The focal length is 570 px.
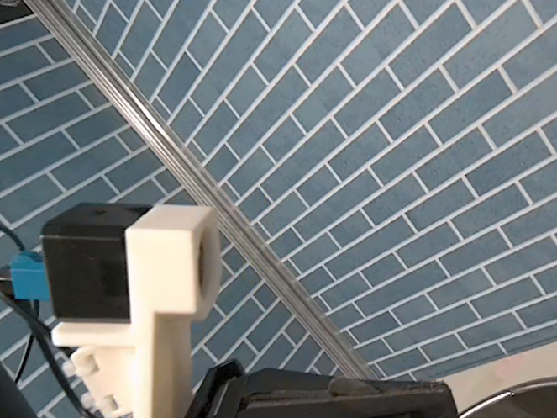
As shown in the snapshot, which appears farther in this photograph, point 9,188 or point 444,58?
point 9,188

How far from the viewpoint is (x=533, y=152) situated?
65.9cm

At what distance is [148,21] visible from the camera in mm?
957

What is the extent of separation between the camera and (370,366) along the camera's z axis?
1.055m

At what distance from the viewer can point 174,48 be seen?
950 millimetres

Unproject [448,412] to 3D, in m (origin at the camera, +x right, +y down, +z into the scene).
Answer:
(0.067, 0.075, 0.208)

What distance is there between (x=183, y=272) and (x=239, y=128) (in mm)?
760

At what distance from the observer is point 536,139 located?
25.56 inches

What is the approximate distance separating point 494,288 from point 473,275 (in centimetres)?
3.7

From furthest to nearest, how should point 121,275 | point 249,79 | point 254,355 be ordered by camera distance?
point 254,355, point 249,79, point 121,275

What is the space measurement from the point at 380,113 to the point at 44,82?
21.21 inches

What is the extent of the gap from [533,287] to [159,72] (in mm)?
665

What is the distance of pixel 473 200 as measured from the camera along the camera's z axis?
74.5cm

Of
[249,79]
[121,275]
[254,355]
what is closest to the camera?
[121,275]

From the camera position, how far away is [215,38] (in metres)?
0.889

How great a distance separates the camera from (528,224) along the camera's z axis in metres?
0.712

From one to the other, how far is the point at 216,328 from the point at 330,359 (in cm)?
23.0

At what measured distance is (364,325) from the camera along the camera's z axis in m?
1.004

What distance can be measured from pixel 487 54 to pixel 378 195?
26.7 centimetres

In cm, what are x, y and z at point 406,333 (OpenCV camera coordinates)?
(22.6, 20.4, 95.3)

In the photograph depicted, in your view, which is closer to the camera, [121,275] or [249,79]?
[121,275]

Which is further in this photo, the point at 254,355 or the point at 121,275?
the point at 254,355

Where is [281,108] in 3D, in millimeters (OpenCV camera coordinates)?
(14, -133, 879)
